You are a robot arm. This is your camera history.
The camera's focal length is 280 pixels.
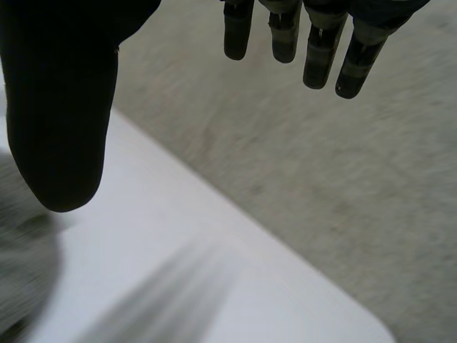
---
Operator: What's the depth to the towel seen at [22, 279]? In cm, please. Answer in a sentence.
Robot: The towel seen at [22, 279] appears at a camera distance of 28.1 cm.
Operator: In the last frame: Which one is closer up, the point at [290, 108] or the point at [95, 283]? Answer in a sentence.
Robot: Of the point at [290, 108] and the point at [95, 283], the camera is closer to the point at [95, 283].
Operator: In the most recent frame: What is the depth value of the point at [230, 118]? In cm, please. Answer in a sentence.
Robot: Relative to the camera, the point at [230, 118] sits at a depth of 71.2 cm.
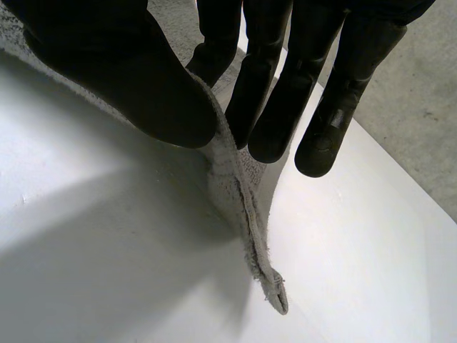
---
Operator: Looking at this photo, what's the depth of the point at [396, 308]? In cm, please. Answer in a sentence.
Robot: The image puts the point at [396, 308] at a depth of 26.6 cm.
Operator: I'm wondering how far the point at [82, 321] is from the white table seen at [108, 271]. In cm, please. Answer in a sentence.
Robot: The distance of the white table seen at [108, 271] from the point at [82, 321] is about 2.4 cm.
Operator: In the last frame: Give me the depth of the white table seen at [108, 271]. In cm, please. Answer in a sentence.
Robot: The image puts the white table seen at [108, 271] at a depth of 14.4 cm.
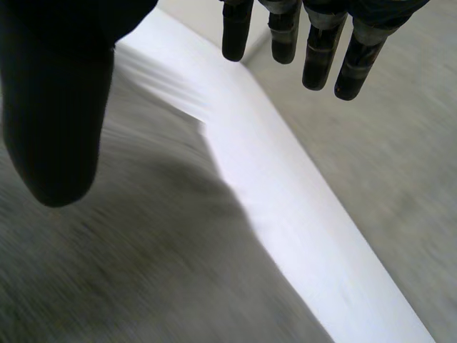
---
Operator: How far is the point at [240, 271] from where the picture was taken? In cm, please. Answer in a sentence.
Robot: The scene depth at the point at [240, 271] is 25.3 cm.
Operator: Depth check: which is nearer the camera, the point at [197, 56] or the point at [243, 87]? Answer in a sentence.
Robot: Between the point at [197, 56] and the point at [243, 87], the one closer to the camera is the point at [197, 56].
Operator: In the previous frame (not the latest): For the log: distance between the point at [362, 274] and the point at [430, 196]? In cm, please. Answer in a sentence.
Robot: The point at [362, 274] and the point at [430, 196] are 47.0 cm apart.
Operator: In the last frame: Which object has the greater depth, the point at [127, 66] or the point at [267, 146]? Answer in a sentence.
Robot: Ranking the point at [127, 66] and the point at [267, 146] by depth, the farther comes out as the point at [267, 146].
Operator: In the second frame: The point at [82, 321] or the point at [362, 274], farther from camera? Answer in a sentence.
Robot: Depth comparison of the point at [82, 321] and the point at [362, 274]: the farther is the point at [362, 274].
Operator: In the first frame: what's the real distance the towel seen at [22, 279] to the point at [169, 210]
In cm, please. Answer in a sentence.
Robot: The Euclidean distance from the towel seen at [22, 279] to the point at [169, 210] measures 27.5 cm.
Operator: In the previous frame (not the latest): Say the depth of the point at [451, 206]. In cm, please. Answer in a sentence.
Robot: Along the camera's viewing axis, the point at [451, 206] is 59.8 cm out.
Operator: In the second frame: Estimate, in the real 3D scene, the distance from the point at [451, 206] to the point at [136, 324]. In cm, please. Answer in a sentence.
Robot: A straight line from the point at [451, 206] to the point at [136, 324] would be 70.1 cm long.
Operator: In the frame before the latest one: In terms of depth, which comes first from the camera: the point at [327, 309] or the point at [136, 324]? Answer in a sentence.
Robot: Comparing the point at [327, 309] with the point at [136, 324], the nearer to the camera is the point at [136, 324].
